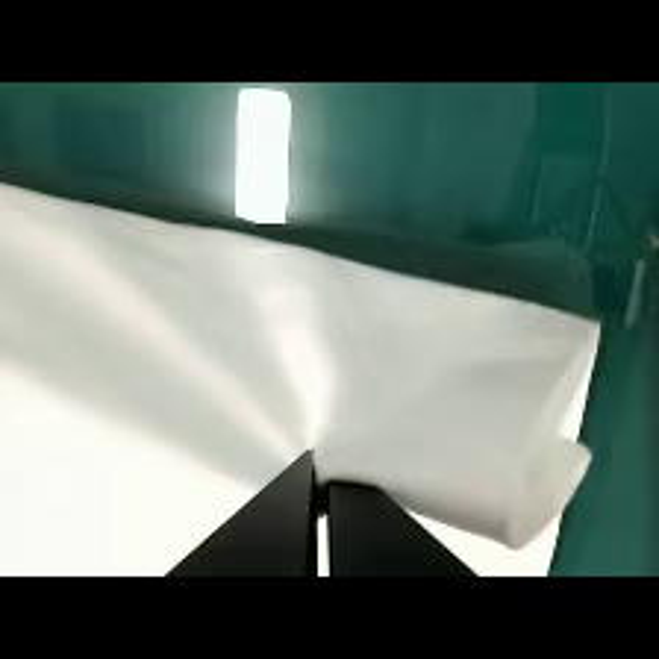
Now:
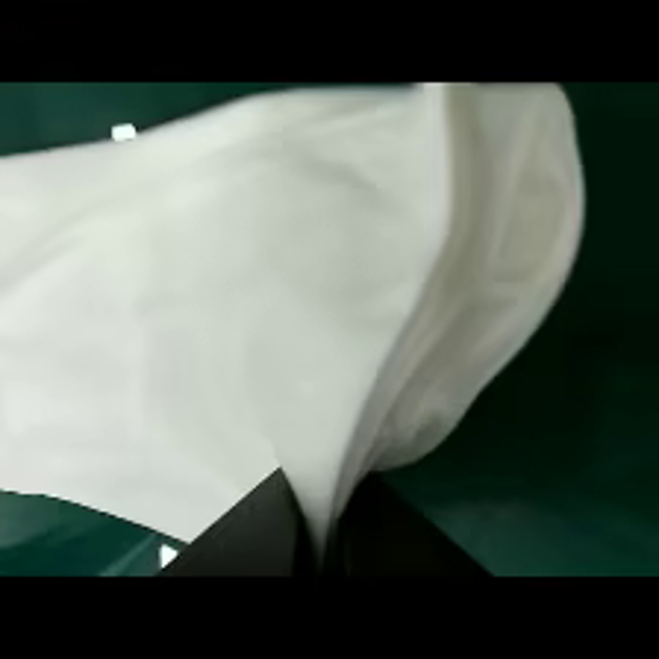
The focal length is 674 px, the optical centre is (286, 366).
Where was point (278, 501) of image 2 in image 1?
on the gripper
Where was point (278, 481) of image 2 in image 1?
on the gripper
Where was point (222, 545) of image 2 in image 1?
on the gripper
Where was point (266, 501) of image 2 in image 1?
on the gripper
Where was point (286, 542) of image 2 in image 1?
on the gripper
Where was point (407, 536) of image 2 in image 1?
on the gripper
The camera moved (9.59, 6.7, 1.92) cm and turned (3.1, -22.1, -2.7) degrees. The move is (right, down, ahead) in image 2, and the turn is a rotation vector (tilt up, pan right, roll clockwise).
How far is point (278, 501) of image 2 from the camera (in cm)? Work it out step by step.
In image 1: it moves with the camera, so can't triangulate
Depth by eye ≈ 13.4 cm
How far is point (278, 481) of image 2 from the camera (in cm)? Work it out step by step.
In image 1: it moves with the camera, so can't triangulate
Depth by eye ≈ 14.4 cm
